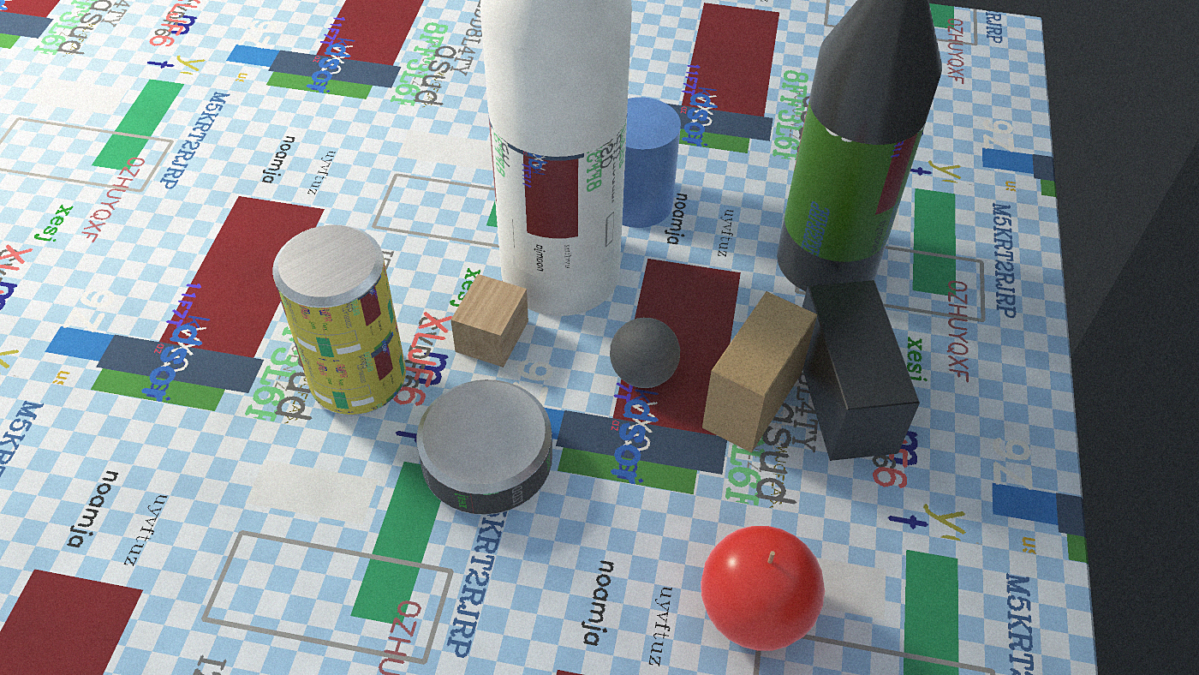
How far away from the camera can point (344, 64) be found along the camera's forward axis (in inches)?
38.31

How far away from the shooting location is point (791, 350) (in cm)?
70.6

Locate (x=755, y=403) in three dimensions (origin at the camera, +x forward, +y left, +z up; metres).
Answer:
(0.695, -0.097, -0.041)

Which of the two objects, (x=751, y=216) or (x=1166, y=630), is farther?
(x=1166, y=630)

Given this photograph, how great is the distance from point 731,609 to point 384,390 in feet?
0.895

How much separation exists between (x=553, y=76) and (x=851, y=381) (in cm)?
26.2

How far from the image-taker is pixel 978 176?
90.0cm

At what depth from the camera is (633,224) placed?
0.857 meters

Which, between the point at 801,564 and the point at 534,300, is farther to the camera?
the point at 534,300

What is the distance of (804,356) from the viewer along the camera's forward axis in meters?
0.756

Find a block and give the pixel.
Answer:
[490, 320]

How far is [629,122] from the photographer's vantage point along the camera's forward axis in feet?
2.668

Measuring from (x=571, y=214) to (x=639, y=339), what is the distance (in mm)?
93

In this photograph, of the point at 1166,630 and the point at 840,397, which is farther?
the point at 1166,630

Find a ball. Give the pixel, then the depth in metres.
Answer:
[645, 352], 0.732 metres

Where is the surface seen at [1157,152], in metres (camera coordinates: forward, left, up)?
(2.257, -1.126, 0.374)

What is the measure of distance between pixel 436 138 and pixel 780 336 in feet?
1.185

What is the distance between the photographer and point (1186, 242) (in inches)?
43.45

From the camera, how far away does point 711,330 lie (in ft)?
2.623
